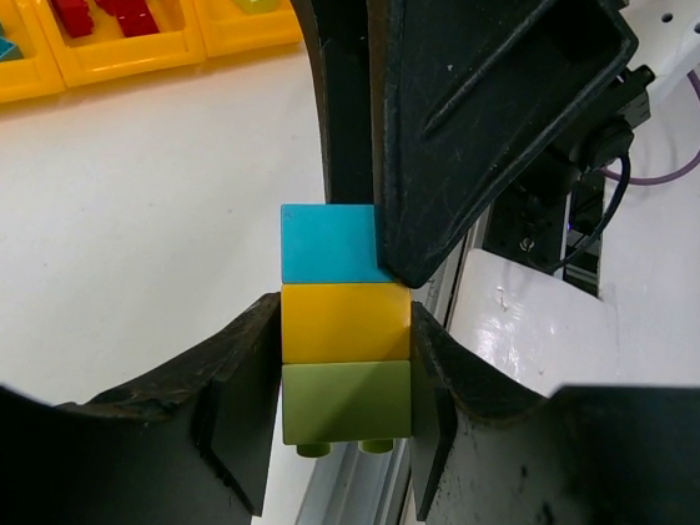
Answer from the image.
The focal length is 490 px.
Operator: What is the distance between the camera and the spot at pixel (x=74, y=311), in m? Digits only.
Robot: 0.353
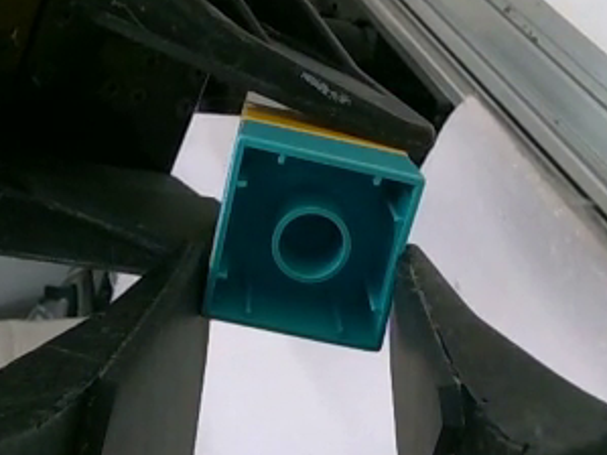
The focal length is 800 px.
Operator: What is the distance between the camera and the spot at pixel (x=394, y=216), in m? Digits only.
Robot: 0.133
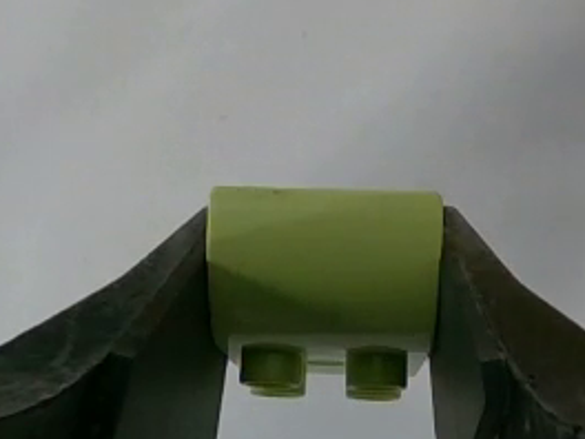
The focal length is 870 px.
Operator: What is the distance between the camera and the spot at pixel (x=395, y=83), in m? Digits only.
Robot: 0.461
